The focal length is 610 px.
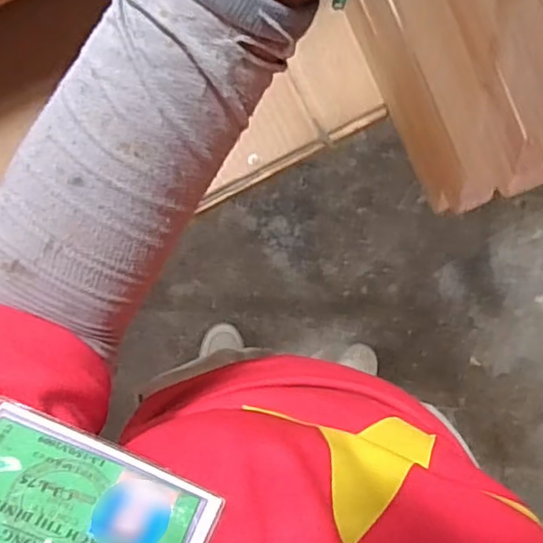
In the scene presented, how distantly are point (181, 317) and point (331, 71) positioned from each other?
86.2 centimetres

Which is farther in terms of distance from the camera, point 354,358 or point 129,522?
point 354,358

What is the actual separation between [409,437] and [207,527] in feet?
0.538

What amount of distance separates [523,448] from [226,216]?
86.4cm

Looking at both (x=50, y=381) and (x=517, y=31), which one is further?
(x=517, y=31)

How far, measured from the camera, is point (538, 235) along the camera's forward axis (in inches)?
55.01

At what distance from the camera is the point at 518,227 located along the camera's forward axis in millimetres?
1364

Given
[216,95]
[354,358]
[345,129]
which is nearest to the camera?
[216,95]

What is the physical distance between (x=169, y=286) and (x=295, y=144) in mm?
825

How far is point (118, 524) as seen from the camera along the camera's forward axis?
8.10 inches

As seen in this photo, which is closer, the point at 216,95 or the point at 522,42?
the point at 216,95

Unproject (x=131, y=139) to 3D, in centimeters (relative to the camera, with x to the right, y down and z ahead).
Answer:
(-5.1, -4.7, 23.3)

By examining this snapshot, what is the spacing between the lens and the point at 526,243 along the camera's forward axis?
1394 millimetres

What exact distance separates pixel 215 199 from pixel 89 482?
0.370 metres

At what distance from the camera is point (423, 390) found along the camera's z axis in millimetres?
1370

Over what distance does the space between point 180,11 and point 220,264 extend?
1159mm

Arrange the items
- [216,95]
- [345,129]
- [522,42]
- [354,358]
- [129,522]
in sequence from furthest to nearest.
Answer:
[354,358] → [345,129] → [522,42] → [216,95] → [129,522]

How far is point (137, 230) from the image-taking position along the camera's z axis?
0.256 meters

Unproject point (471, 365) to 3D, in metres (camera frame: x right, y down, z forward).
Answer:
(0.458, 0.216, 1.363)

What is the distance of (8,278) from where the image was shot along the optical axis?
0.849 feet

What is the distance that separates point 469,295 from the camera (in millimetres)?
1364

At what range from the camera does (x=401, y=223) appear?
53.69 inches

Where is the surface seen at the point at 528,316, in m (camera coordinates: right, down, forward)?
(0.586, 0.106, 1.373)
